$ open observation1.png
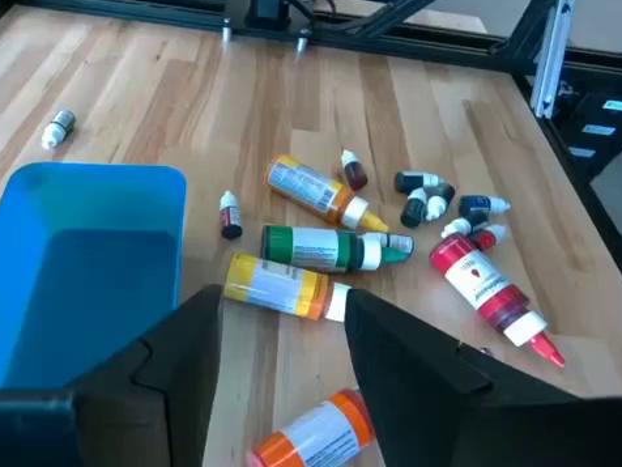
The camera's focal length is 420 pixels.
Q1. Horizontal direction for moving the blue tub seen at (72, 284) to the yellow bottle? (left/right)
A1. right

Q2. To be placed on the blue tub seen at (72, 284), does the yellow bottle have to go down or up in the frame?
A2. down

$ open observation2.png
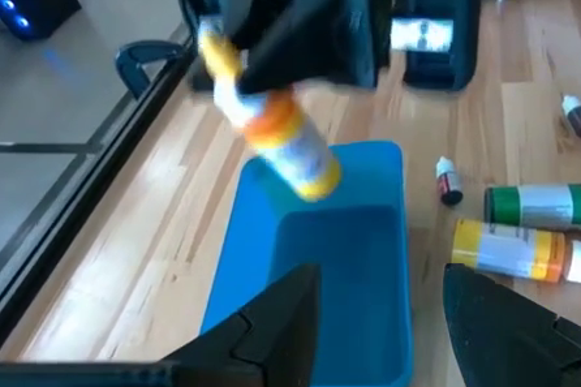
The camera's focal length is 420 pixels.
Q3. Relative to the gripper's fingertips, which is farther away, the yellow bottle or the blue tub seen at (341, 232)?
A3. blue tub

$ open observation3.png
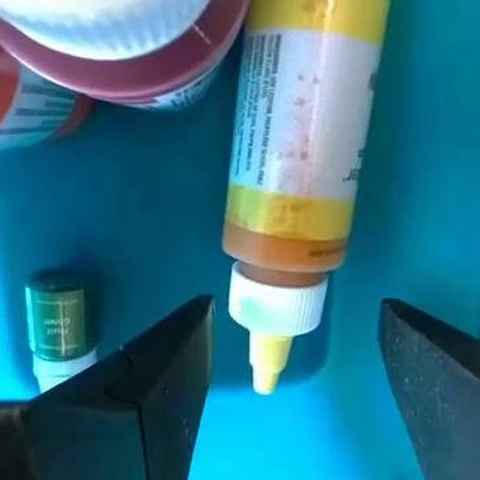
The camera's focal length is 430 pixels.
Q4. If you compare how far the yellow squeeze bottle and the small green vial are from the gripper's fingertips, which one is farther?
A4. small green vial

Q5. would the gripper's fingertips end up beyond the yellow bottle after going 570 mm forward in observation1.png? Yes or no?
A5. yes

